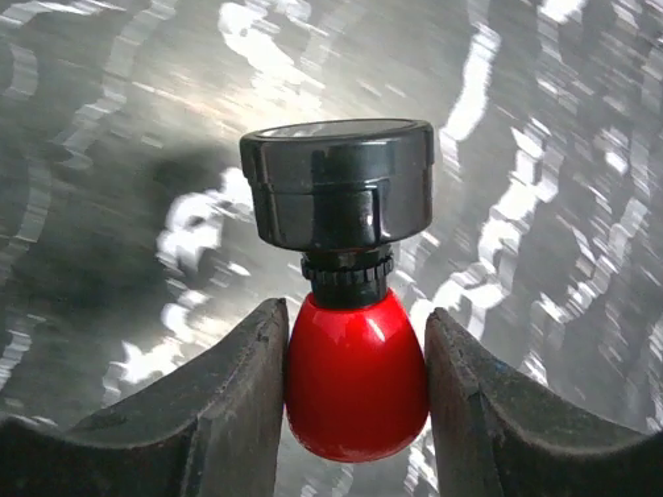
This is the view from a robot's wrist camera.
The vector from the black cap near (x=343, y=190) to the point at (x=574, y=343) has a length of twenty-two centimetres.
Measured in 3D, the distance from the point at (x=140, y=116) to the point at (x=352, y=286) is eleven centimetres.
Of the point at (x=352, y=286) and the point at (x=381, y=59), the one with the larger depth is the point at (x=381, y=59).
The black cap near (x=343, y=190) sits eleven centimetres from the camera.
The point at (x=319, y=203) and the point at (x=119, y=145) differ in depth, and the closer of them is the point at (x=319, y=203).
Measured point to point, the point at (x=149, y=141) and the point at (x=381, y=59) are nine centimetres apart.
